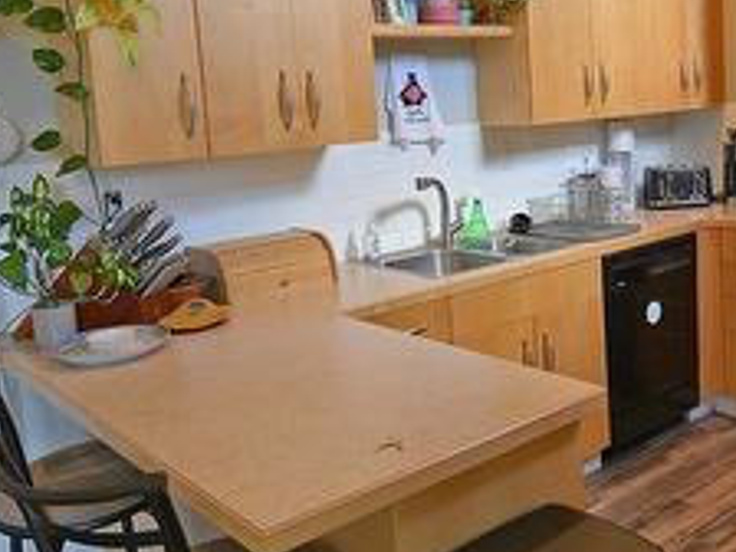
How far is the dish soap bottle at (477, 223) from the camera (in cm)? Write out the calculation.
Opposite edges: (475, 197), (475, 249)
Actual size ≈ 20.5 cm
Size in the image = 249 - 197 = 52 px
Focal length ≈ 870 px
Distance = focal length · actual size / size in the image = 870 · 20.5 / 52 = 343.0 cm
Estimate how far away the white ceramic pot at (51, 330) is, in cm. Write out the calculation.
Opposite edges: (54, 302), (54, 352)
Actual size ≈ 12.5 cm
Size in the image = 352 - 302 = 50 px
Distance = focal length · actual size / size in the image = 870 · 12.5 / 50 = 217.5 cm
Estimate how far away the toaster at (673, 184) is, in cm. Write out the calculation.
Opposite edges: (641, 188), (713, 185)
Actual size ≈ 32.3 cm
Size in the image = √((713 - 641)² + (188 - 185)²) = 72 px
Distance = focal length · actual size / size in the image = 870 · 32.3 / 72 = 390.3 cm
